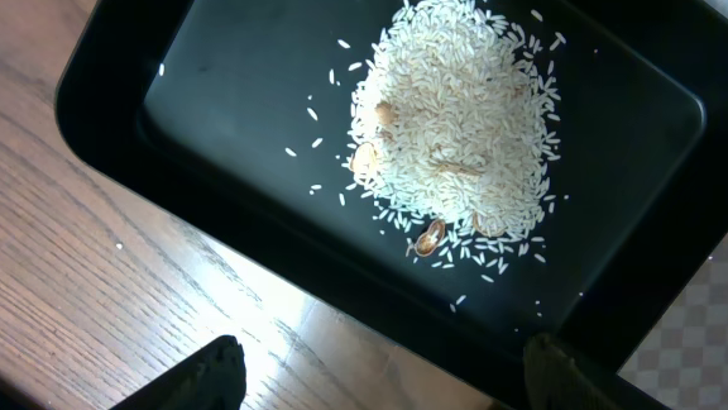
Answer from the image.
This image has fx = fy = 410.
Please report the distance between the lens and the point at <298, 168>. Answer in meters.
Approx. 0.209 meters.

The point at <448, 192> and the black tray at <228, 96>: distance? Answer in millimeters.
Approx. 118 millimeters.

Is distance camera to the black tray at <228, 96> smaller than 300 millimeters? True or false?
True.

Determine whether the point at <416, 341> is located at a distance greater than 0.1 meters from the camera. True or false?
True.

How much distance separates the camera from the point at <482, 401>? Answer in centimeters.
Approx. 23.3 centimeters.

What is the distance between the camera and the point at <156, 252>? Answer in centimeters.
Approx. 22.2 centimeters.

